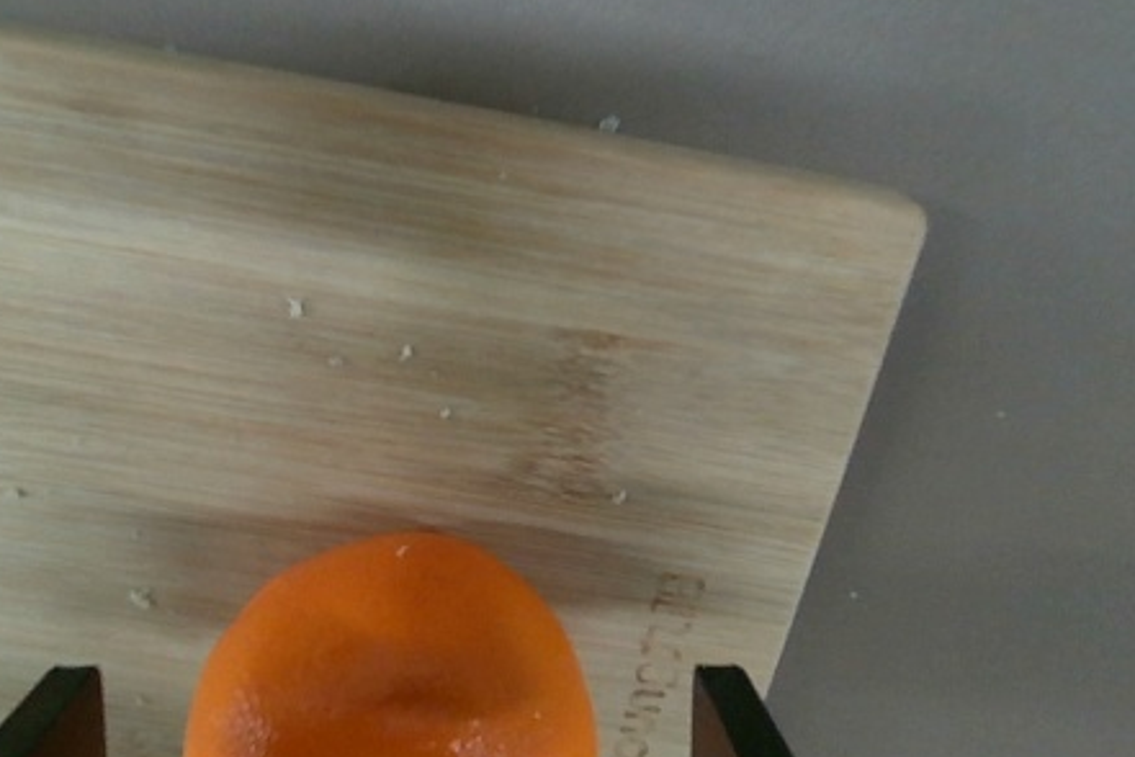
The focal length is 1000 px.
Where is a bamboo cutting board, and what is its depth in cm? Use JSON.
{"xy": [63, 336], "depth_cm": 19.3}
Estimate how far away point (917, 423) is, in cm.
21.2
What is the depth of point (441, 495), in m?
0.20
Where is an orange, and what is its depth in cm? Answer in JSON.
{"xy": [389, 755], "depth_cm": 16.2}
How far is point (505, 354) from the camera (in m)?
0.19
